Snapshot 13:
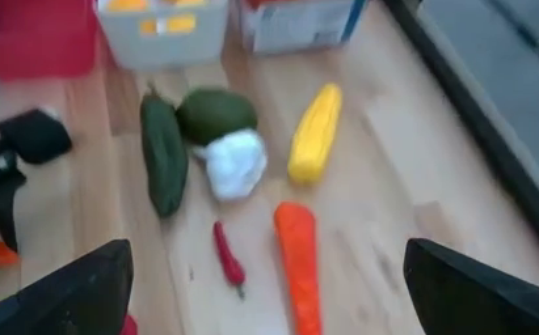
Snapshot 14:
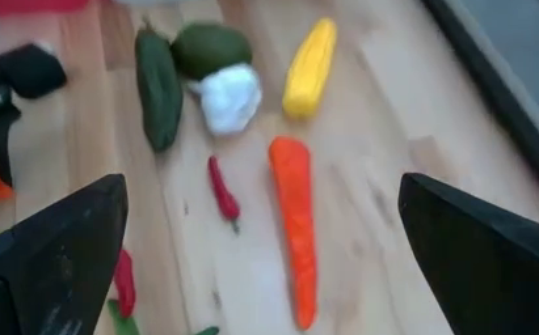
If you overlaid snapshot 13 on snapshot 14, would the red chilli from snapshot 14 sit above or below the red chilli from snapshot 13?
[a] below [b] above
b
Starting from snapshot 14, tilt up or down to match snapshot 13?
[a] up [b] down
a
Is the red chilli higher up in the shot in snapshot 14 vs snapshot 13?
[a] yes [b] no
a
